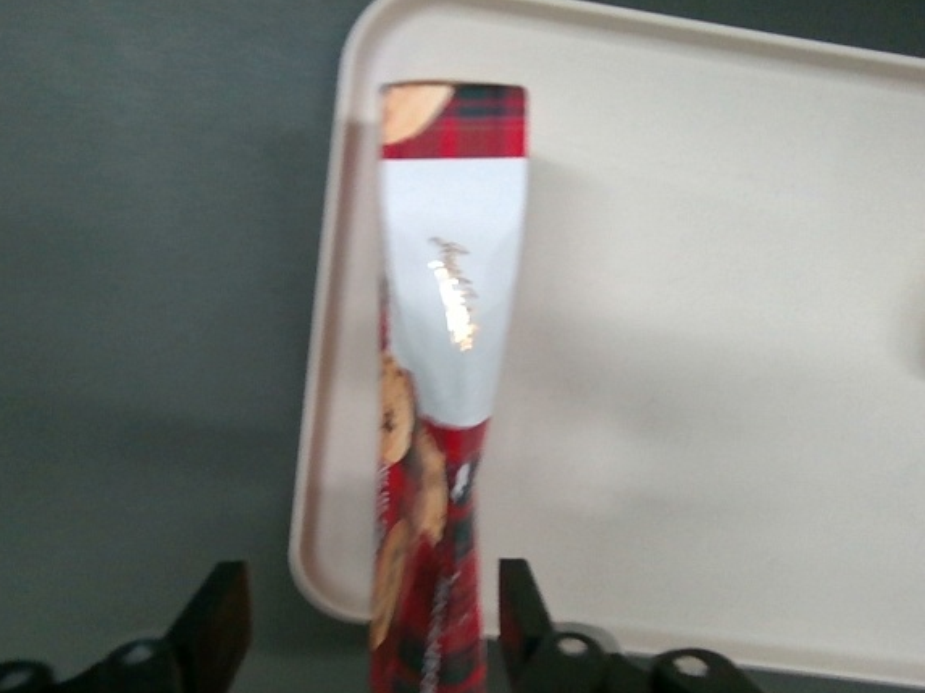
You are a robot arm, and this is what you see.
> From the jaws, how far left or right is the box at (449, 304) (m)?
0.022 metres to the right, roughly.
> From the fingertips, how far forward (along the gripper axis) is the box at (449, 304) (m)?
0.017 metres in the pointing direction.
